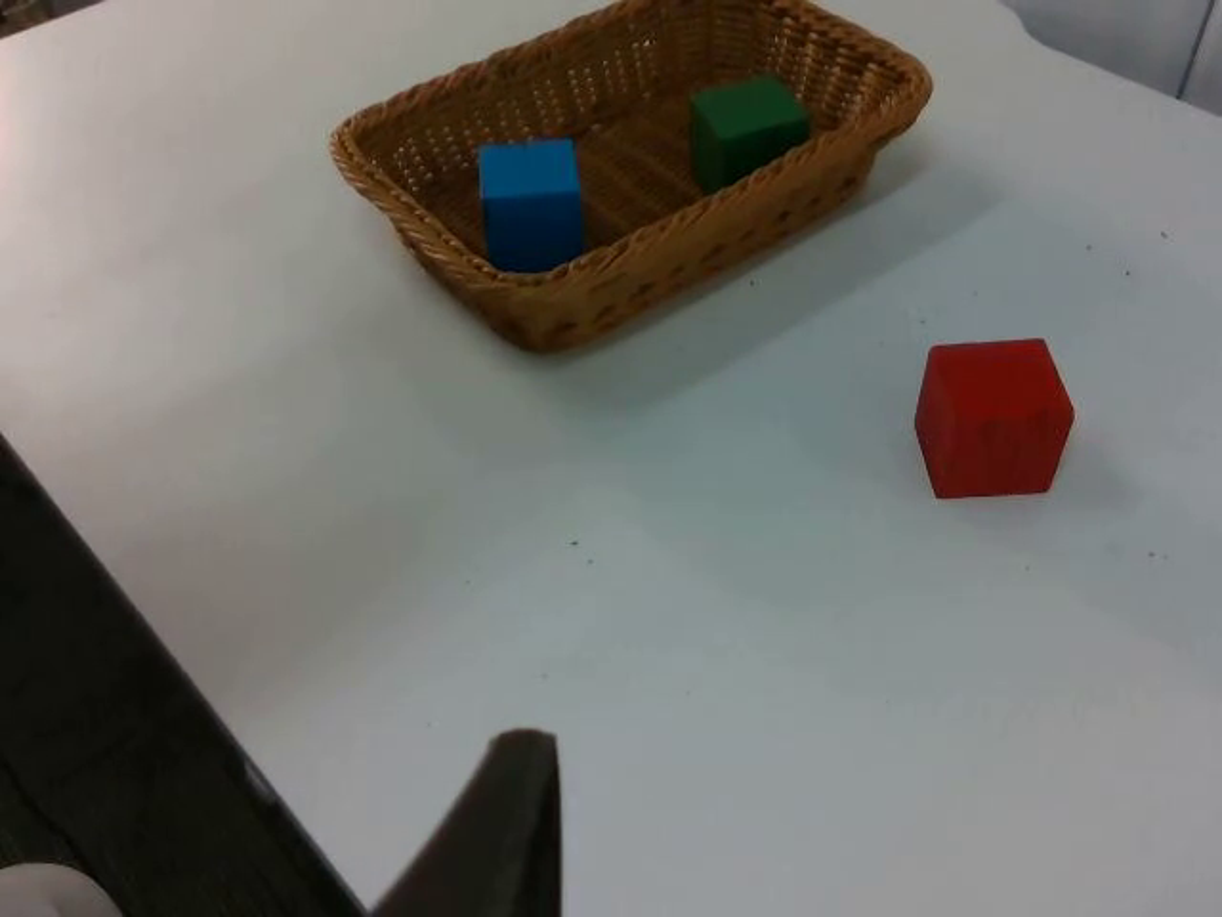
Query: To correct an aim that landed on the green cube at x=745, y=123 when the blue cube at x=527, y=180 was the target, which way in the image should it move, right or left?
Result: Left
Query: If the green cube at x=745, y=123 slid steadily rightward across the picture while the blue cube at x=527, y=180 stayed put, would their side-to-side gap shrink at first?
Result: No
